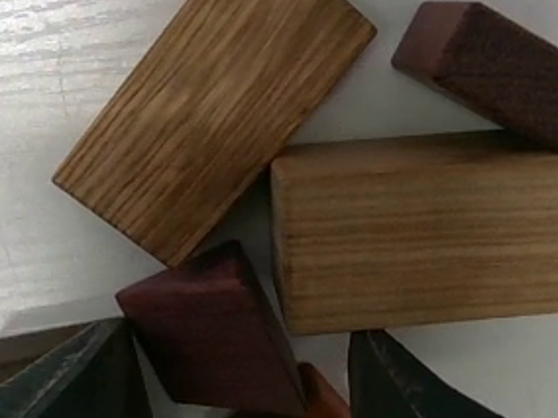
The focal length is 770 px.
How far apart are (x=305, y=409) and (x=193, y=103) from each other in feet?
0.214

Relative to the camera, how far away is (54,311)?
16.0cm

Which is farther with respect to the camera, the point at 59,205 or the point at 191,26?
the point at 59,205

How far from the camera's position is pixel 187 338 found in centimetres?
14.8

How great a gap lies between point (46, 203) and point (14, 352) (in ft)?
0.101

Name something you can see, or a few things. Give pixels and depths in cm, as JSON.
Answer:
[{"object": "dark maroon wedge", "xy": [215, 338], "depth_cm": 14.7}, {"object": "tan bar", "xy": [439, 230], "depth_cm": 13.3}]

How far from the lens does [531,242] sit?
0.444ft

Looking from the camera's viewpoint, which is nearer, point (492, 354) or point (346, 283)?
point (346, 283)

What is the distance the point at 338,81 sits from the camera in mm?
154

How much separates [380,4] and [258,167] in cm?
4.1

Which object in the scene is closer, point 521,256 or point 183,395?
point 521,256

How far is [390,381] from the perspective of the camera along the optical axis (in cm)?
10.9

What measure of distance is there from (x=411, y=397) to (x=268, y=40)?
0.067m

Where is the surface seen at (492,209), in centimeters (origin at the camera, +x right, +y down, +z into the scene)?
(3.7, 0.0, 13.3)

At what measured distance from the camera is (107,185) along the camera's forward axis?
14.0 cm

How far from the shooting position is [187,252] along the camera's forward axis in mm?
144

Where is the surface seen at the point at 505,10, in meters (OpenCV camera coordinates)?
(0.045, -0.039, 0.154)

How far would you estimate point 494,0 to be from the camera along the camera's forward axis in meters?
0.153
